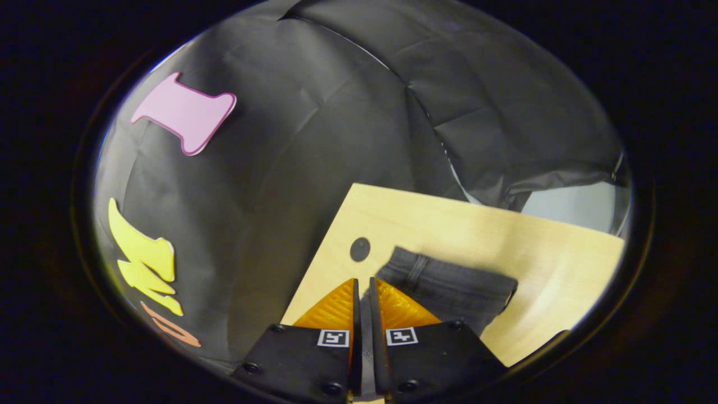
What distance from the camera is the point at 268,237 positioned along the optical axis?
372 millimetres

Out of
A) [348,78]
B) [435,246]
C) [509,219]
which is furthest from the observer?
[348,78]

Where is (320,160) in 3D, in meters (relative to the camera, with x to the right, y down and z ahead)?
(-0.098, -0.128, 0.426)

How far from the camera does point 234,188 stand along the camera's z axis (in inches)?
12.03

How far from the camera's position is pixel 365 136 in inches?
18.62

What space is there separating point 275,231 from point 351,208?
19.3 cm

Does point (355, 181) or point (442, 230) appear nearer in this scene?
point (442, 230)

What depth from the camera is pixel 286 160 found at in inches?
14.79

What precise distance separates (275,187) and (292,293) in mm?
342

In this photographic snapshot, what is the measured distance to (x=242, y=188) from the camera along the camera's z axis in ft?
1.043

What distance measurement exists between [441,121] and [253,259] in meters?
0.812

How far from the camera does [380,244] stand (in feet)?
1.021

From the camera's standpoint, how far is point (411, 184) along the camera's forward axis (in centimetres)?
60.3

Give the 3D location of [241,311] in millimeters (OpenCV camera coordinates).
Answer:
(-332, 336, 336)

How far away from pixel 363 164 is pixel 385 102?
9.48 inches

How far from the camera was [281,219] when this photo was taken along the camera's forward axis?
0.390 m

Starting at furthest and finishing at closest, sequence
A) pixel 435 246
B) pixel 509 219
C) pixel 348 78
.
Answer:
pixel 348 78 > pixel 435 246 > pixel 509 219

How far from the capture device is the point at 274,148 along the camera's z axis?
1.151 ft

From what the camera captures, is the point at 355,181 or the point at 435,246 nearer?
the point at 435,246

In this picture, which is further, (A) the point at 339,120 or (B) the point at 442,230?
(A) the point at 339,120

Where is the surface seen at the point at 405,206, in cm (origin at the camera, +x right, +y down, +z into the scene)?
(8.1, 0.0, 30.9)

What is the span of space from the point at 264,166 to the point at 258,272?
28.7 cm

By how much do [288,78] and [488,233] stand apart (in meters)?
0.549
